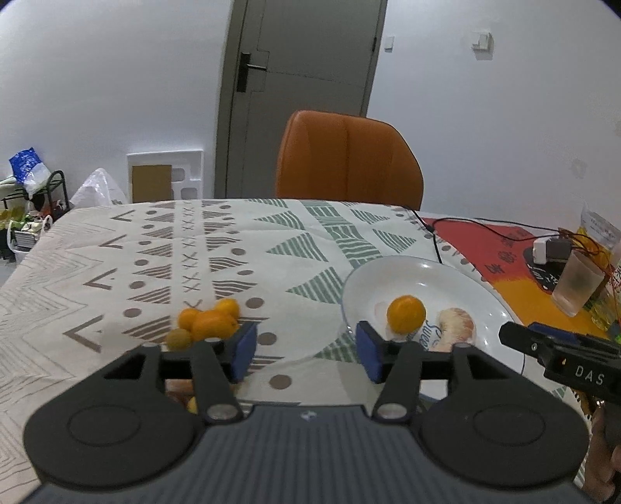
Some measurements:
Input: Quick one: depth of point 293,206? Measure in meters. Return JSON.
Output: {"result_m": 0.508}
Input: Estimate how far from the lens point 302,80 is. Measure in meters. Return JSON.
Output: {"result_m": 1.427}
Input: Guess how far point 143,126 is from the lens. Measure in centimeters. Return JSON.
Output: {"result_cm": 130.1}
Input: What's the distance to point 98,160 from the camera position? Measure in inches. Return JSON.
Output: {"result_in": 51.1}
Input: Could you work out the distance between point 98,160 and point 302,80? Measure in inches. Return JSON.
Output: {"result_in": 50.7}
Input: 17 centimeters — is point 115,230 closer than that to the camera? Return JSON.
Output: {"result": false}
